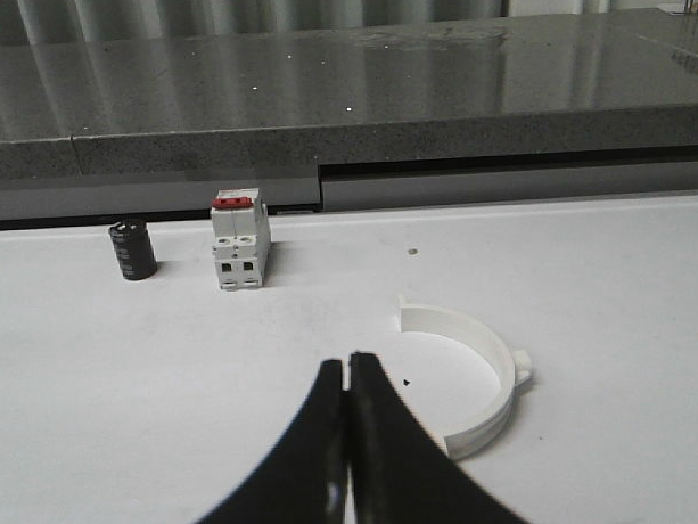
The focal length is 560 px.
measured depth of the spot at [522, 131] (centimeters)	54.1
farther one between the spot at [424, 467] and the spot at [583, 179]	spot at [583, 179]
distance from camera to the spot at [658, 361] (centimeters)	37.2
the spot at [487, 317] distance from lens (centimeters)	42.1
